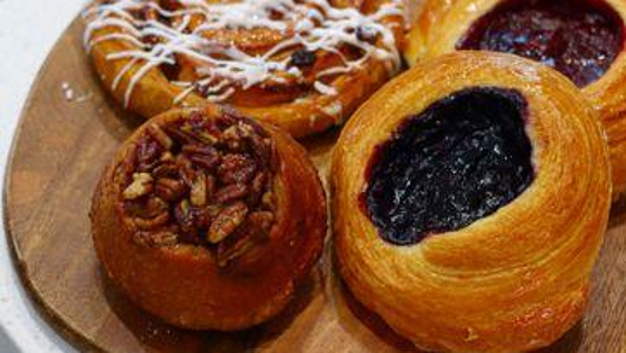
**Question:** With the gripper opened to 5 centimetres, will the flaky pastry crust at (497,250) fit between the fingers? Answer yes or no.
**Answer:** No.

**Question:** Determine the distance from the blueberry jam filling at (450,165) to the flaky pastry crust at (497,250). I need it in centimetres.
**Answer:** 3.9

**Question:** The pastry at (249,12) — depth (centimetres)?
**Answer:** 78.5

